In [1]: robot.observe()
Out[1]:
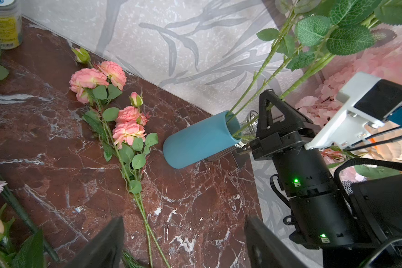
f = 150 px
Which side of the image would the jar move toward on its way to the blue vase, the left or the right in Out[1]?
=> right
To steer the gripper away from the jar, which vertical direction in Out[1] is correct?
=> down
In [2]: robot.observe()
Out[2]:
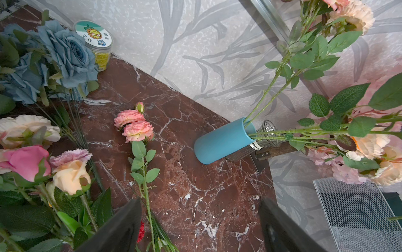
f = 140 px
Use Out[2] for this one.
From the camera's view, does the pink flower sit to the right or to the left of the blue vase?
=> left
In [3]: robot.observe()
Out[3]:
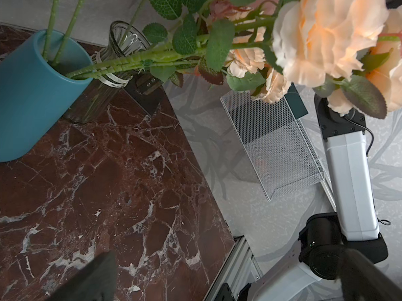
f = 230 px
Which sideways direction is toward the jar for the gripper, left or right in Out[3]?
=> left
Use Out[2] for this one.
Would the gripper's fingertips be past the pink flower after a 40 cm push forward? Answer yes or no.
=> yes
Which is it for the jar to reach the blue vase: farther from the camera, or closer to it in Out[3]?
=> closer
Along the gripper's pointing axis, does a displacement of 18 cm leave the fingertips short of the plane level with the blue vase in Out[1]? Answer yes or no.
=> yes
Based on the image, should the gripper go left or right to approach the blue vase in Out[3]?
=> left
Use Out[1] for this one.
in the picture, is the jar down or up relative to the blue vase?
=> up
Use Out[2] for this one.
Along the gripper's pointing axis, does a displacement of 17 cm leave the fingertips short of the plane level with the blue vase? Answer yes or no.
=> yes
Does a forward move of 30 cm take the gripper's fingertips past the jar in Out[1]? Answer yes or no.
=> yes
